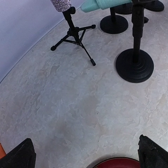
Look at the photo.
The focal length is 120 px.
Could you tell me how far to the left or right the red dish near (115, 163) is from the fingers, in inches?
Looks like 2.6 inches to the right.

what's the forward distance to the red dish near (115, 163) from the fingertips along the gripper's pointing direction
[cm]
Still 6.7 centimeters.

